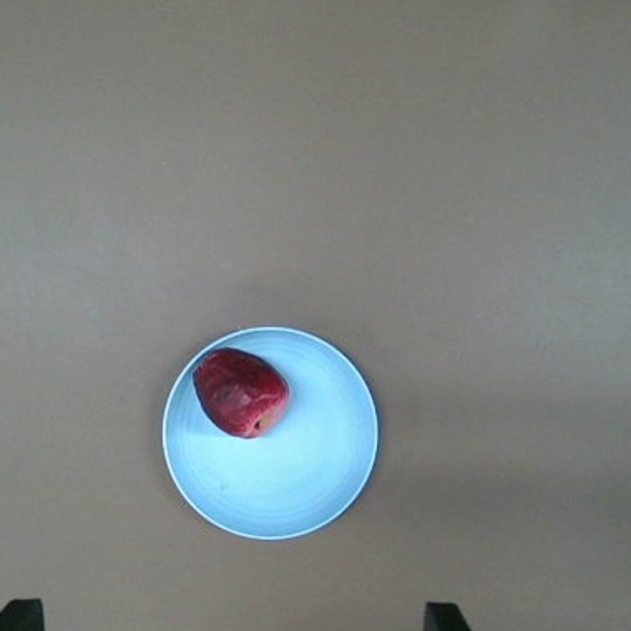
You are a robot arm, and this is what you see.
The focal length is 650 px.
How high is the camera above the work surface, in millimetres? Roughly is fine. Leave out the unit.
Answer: 614
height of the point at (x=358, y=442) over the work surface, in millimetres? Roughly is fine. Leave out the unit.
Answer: 17
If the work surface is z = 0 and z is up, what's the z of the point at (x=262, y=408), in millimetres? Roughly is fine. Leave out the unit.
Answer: 69
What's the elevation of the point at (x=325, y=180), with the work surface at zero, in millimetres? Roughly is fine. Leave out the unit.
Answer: 0
